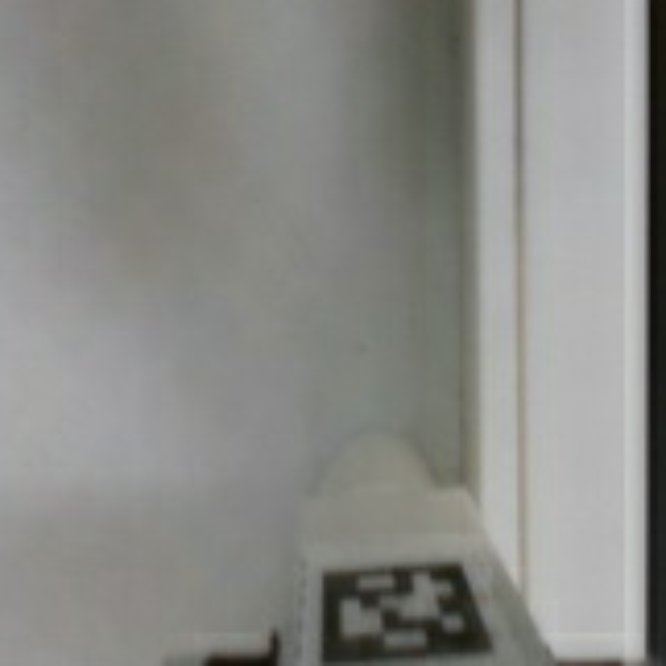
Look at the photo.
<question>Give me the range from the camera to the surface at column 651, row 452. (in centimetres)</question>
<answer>Looks like 14.0 centimetres.</answer>
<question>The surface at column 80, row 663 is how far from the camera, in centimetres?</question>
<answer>Estimated at 15.5 centimetres.</answer>
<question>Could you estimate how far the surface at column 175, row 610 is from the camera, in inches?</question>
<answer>Estimated at 6.0 inches.</answer>
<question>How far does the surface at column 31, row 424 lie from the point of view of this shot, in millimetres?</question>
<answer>Looks like 152 millimetres.</answer>
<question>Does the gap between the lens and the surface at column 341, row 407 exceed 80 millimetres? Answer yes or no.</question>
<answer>Yes.</answer>
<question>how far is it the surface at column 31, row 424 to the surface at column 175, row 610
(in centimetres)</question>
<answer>It's about 4.0 centimetres.</answer>
